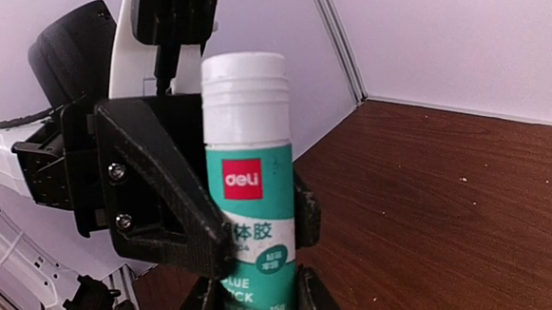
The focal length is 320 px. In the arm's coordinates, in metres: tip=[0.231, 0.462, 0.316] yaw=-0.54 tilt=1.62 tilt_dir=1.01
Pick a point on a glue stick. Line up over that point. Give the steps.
Glue stick: at (249, 171)
Spot straight below the gripper: (257, 283)
Offset right in the picture ~ 0.017 m, after correcting for the viewing angle (in raw pixels, the point is left of the landing spot)
Offset up in the picture ~ -0.001 m
Picture right, in the arm's axes = (cos(yaw), sin(yaw)) = (cos(-0.54), sin(-0.54)) = (0.858, -0.514)
Picture up, in the arm's axes = (-sin(yaw), cos(yaw)) = (0.514, 0.858)
Move = offset right * picture right + offset up * picture up = 0.017 * (0.858, -0.514) + (-0.001) * (0.514, 0.858) = (0.014, -0.010) m
Goal = tip + move = (0.231, 0.462) + (0.014, -0.010) = (0.245, 0.452) m
Distance to move = sqrt(0.014**2 + (-0.010)**2) = 0.017 m
Lined up to begin with (within 0.02 m)? 0.017 < 0.02, so yes
